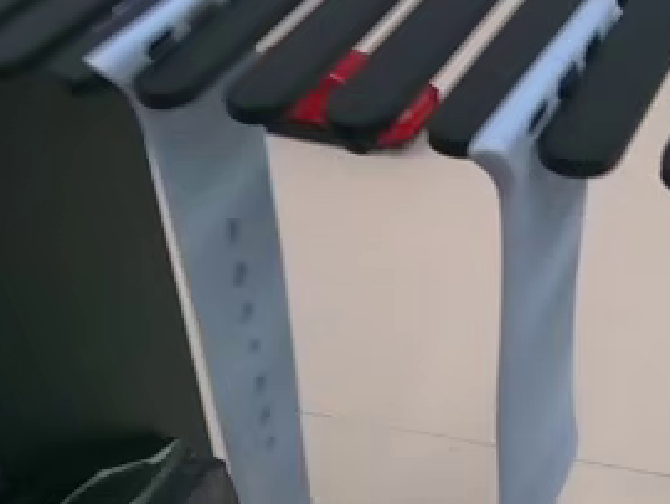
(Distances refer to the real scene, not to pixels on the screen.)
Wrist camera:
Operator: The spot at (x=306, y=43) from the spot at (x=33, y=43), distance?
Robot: About 2.7 centimetres apart.
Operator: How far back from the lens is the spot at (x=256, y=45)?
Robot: I'd estimate 9.9 centimetres.
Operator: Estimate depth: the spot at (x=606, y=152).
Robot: About 7.8 centimetres from the camera.
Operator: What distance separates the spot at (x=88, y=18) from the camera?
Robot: It's about 10.1 centimetres away.
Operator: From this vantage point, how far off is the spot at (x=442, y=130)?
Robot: It's roughly 8.3 centimetres from the lens.
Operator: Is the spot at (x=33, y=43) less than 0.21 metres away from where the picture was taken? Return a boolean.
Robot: true
